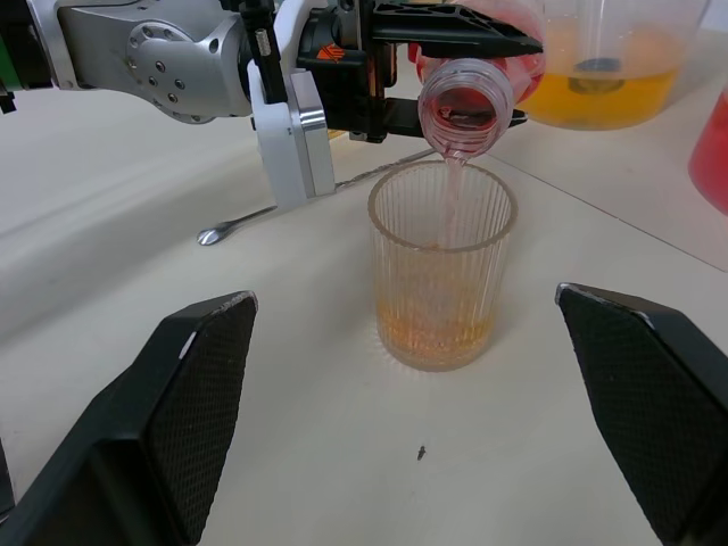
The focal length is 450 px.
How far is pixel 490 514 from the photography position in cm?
19.7

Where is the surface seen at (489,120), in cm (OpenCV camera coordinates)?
(5.6, -6.6, 19.9)

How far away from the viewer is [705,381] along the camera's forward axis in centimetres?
6.1

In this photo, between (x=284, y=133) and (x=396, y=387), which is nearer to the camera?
(x=284, y=133)

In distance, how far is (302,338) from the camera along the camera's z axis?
269 millimetres

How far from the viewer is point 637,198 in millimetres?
340

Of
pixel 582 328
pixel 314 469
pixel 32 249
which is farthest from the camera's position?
pixel 32 249

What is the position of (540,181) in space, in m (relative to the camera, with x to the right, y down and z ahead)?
(0.144, -0.070, 0.361)

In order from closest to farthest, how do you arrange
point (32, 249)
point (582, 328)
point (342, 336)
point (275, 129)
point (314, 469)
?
point (582, 328) < point (275, 129) < point (314, 469) < point (342, 336) < point (32, 249)

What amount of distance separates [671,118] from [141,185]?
19.28 inches

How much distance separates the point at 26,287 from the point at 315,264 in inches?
7.92

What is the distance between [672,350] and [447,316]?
14.7cm

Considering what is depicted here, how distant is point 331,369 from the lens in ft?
0.833

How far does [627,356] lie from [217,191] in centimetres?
35.1

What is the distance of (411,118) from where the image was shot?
23.5cm

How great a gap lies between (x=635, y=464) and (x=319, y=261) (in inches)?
9.88

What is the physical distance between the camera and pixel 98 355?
0.266 meters

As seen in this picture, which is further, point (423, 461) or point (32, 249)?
point (32, 249)

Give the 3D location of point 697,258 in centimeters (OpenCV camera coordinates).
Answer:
(22.2, -0.6, 29.4)

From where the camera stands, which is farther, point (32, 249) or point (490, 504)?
point (32, 249)

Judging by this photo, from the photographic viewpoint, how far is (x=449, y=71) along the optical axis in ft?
0.630

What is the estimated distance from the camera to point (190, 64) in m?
0.212

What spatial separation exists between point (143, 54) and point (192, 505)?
221mm
